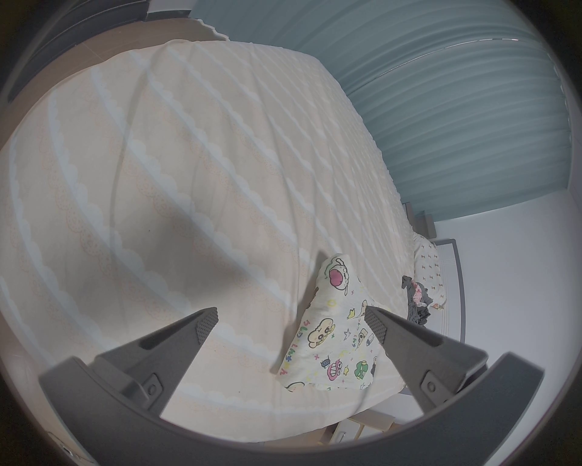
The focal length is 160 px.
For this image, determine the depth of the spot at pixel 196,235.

It's 14.9 cm away.

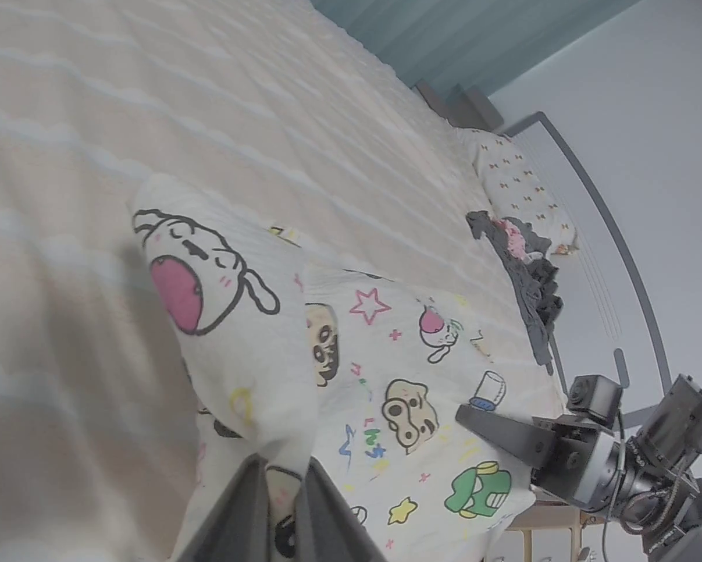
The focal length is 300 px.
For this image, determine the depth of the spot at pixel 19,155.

It's 10.1 cm away.

